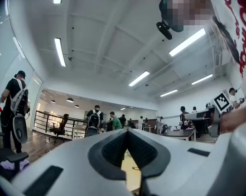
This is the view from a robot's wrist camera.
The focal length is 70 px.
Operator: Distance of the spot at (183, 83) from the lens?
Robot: about 3.30 meters
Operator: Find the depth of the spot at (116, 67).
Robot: about 3.33 meters
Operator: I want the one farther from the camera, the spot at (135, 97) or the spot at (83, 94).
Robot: the spot at (135, 97)
